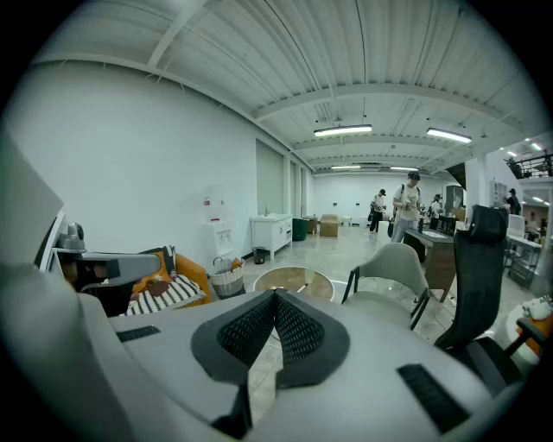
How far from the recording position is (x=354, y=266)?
6.608 ft

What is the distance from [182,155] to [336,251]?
3.196 meters

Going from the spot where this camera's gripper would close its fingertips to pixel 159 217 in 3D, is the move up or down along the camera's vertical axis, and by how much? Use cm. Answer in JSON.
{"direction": "up", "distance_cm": 14.4}

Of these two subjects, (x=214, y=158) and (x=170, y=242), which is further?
(x=214, y=158)

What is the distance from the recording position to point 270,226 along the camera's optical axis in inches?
90.48

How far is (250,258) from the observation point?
98.12 inches

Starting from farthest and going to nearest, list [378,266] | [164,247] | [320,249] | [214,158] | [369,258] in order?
[320,249]
[369,258]
[214,158]
[164,247]
[378,266]

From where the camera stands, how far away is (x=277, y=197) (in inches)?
145.27

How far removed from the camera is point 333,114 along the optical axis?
6.661ft

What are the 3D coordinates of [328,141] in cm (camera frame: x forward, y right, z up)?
(314.7, 146.8, 237.4)

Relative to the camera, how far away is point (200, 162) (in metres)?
1.477

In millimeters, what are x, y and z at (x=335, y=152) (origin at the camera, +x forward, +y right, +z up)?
(4074, 2116, 2621)

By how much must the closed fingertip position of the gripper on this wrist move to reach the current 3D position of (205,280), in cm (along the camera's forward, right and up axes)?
(89.2, -60.8, -41.9)

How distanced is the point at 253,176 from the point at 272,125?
4.511 feet

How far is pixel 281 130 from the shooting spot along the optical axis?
280.5 centimetres

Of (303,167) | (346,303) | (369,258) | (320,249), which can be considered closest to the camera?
(346,303)

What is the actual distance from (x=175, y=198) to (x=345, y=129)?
3.031 m

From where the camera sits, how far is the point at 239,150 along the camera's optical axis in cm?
205.5

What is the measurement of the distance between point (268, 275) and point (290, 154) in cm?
395.7

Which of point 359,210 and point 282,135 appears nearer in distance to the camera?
point 282,135

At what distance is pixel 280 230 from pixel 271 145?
7.137 feet

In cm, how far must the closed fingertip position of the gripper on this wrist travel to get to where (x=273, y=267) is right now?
213.6

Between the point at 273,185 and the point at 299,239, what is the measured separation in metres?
1.674

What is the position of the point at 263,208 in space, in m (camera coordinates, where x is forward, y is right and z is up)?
(3.057, -0.316, 0.404)

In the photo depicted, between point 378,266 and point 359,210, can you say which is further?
point 359,210

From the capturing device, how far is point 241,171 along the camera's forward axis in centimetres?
215.9

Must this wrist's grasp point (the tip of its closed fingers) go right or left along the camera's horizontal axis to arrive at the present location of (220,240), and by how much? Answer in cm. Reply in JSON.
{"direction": "left", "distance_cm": 68.9}
